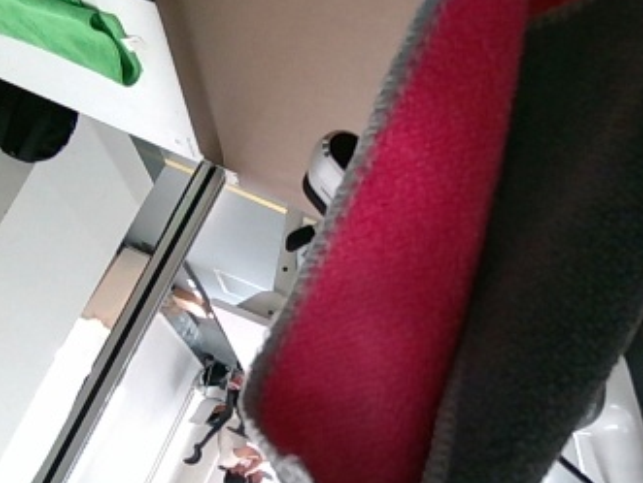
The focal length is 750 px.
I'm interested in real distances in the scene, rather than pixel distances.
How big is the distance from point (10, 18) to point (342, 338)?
3.611ft

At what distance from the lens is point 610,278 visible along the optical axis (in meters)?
0.168

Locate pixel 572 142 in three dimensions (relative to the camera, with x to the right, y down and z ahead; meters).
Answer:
(0.062, -0.024, 0.183)

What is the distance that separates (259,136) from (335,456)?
100.0 centimetres

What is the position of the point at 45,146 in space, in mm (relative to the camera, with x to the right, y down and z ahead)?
(-826, -280, 2400)

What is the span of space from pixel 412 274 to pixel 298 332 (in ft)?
0.091

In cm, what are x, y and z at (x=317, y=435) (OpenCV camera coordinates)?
(-0.1, 4.1, 15.7)

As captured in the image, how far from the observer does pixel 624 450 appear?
512 millimetres

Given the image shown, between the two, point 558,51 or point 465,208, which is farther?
point 558,51

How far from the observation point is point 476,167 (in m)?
0.170

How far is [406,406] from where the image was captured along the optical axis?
0.528 feet

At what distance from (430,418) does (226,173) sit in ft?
3.828

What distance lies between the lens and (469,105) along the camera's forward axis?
0.556 feet

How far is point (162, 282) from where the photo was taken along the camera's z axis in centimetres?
122.6

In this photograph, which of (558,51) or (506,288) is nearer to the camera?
(506,288)

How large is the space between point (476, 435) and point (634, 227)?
6.2cm

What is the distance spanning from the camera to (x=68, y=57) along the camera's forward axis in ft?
3.757

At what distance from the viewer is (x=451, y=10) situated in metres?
0.171

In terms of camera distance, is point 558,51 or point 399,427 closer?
point 399,427

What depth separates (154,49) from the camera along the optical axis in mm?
1042

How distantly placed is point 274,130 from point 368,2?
366 millimetres
